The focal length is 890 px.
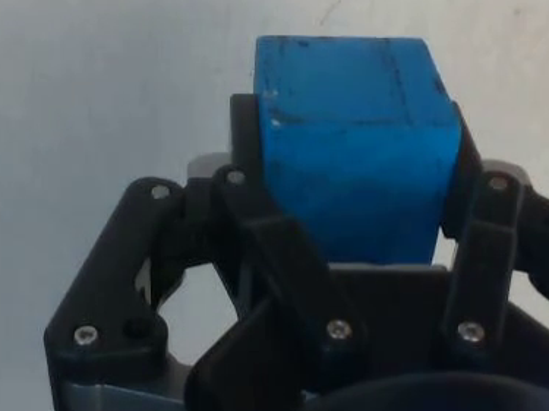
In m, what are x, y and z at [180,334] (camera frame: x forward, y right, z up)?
(0.510, -0.054, -0.075)

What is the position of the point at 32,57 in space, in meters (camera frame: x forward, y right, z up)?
(0.408, -0.110, 0.067)

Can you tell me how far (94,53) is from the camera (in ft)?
1.338

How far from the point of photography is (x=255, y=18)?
40.0cm

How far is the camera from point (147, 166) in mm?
444

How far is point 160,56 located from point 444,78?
13.1 centimetres

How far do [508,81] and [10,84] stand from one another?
231 millimetres

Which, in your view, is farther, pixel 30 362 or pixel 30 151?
pixel 30 362

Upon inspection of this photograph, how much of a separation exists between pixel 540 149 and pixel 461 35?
77 millimetres

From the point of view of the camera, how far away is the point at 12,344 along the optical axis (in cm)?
51.4

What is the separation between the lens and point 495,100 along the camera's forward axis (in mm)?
429

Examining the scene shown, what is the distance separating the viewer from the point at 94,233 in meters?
0.468

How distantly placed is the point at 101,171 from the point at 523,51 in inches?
8.17

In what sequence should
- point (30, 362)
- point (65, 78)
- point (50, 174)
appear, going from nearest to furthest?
1. point (65, 78)
2. point (50, 174)
3. point (30, 362)

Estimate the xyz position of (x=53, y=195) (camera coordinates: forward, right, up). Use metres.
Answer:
(0.453, -0.113, 0.005)

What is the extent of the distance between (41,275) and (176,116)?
5.02 inches

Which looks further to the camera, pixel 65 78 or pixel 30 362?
pixel 30 362

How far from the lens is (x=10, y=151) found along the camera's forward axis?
17.18 inches

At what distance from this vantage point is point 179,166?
44.5 cm

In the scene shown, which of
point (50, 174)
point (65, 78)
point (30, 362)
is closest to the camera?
point (65, 78)

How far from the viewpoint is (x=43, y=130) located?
430 millimetres
